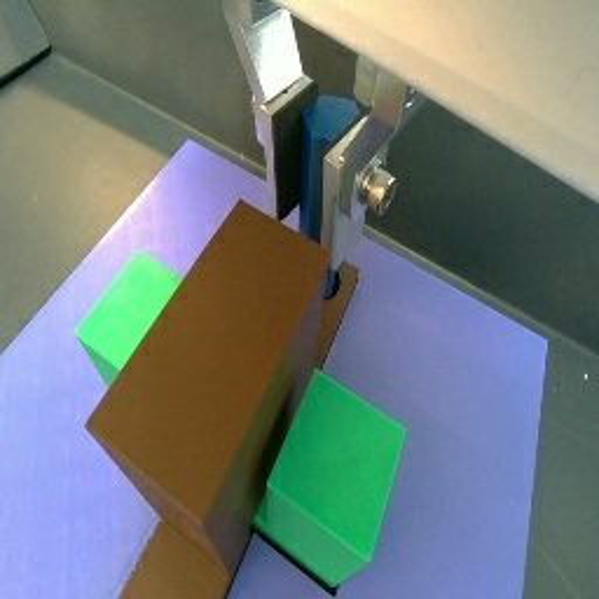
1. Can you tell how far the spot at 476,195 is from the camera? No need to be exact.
About 245 mm from the camera.
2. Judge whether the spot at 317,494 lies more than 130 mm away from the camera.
No
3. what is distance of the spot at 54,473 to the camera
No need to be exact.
Close to 145 mm.
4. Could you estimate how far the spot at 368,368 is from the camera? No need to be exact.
The camera is 174 mm from the spot at 368,368.
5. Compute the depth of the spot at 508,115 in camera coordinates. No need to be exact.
Its depth is about 62 mm.
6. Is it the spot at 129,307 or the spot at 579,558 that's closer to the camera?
The nearer one is the spot at 129,307.
